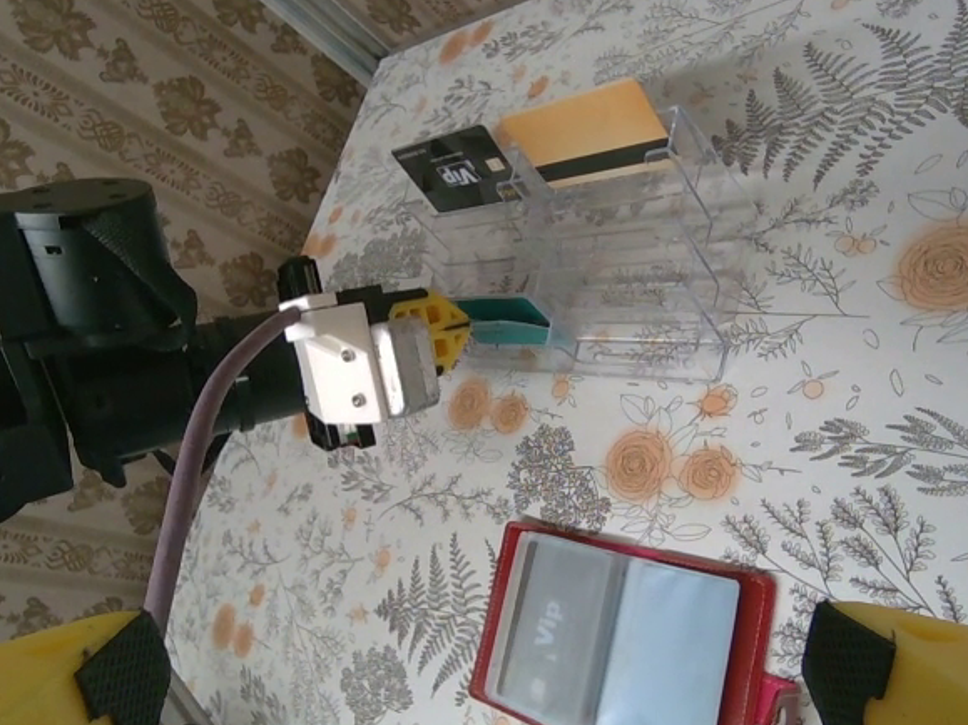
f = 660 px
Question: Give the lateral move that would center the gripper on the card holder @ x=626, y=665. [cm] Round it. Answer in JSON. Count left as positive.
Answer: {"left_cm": -7}

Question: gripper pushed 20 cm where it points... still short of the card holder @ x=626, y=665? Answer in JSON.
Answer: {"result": false}

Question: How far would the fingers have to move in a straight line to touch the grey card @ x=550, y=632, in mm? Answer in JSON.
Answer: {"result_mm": 278}

